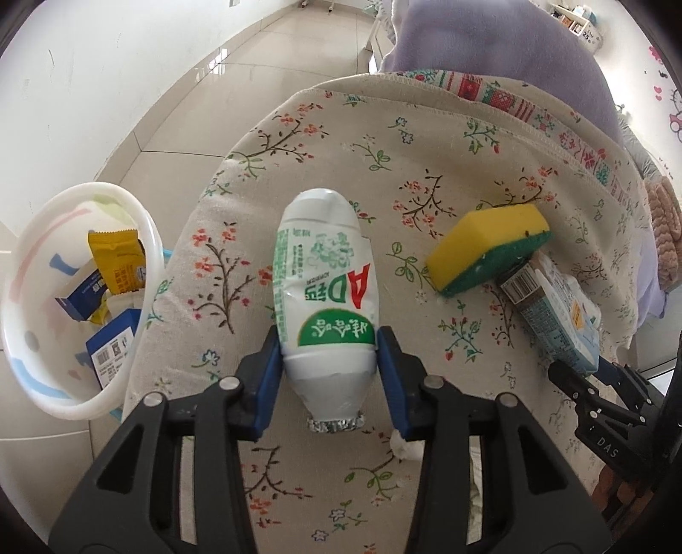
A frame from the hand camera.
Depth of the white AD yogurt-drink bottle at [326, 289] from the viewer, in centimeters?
approx. 11.1 centimeters
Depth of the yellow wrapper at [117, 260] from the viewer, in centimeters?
approx. 19.0 centimeters
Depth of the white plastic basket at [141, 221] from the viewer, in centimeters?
approx. 15.1 centimeters
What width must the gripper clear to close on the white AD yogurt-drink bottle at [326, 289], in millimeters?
approx. 47 millimeters
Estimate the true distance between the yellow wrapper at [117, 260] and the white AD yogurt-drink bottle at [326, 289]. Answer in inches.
approx. 8.6 inches
